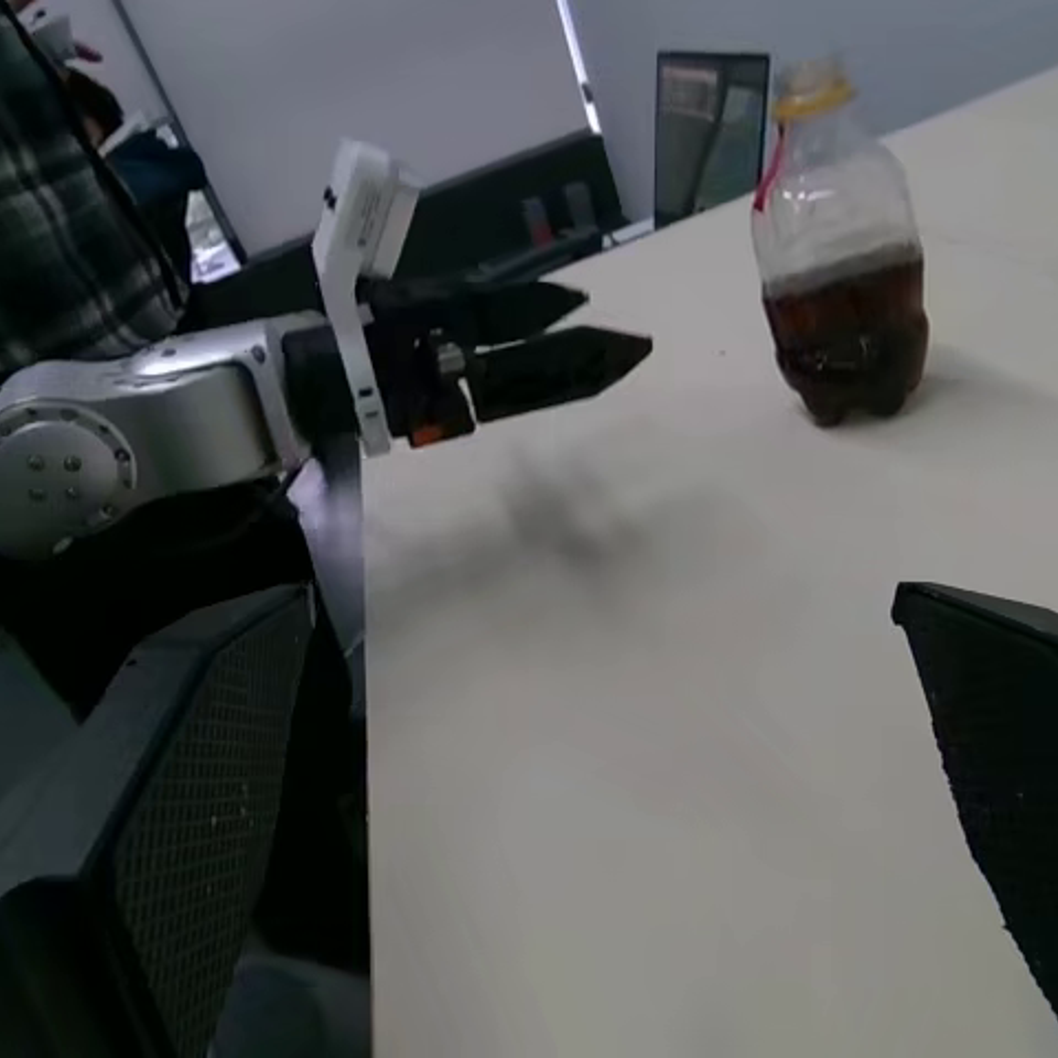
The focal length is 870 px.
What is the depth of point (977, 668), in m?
0.086
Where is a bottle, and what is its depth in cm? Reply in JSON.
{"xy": [840, 254], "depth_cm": 37.5}
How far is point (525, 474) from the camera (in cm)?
48.4
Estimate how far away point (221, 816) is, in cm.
7.3
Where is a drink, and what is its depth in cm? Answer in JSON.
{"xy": [849, 325], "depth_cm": 38.7}
